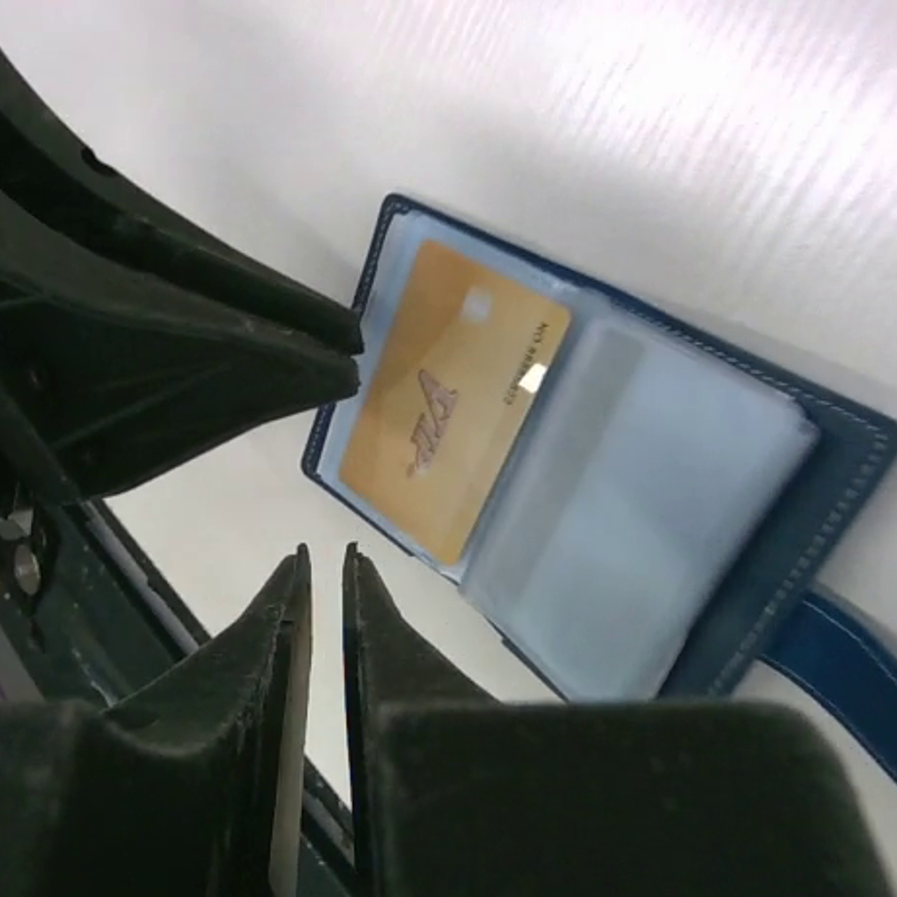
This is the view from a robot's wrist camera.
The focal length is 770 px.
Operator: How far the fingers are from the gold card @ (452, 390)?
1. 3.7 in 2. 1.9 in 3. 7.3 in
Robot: 1. 3.7 in
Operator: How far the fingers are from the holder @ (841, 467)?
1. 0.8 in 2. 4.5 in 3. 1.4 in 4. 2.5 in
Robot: 2. 4.5 in
